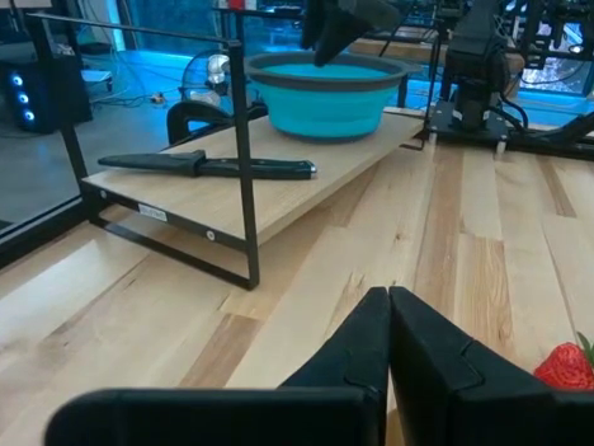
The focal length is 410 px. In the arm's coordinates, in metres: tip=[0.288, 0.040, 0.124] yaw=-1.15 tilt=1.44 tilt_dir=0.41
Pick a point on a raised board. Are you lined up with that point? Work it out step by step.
Raised board: pixel (326, 172)
Going straight down, the gripper lands: below the image
Offset right in the image ~ -0.036 m
Offset up in the image ~ 0.314 m
Image right, in the arm's axes = (cos(yaw), sin(yaw)) = (cos(-1.15), sin(-1.15)) = (0.408, -0.913)
Image up, in the arm's axes = (-sin(yaw), cos(yaw)) = (0.913, 0.408)
Move = offset right * image right + offset up * image up = -0.036 * (0.408, -0.913) + 0.314 * (0.913, 0.408) = (0.272, 0.161) m
New position = tip + move = (0.288, 0.040) + (0.272, 0.161) = (0.560, 0.201) m
Length of the move = sqrt(0.272**2 + 0.161**2) = 0.316 m
Lined up (within 0.02 m)? 0.316 >= 0.02, so no
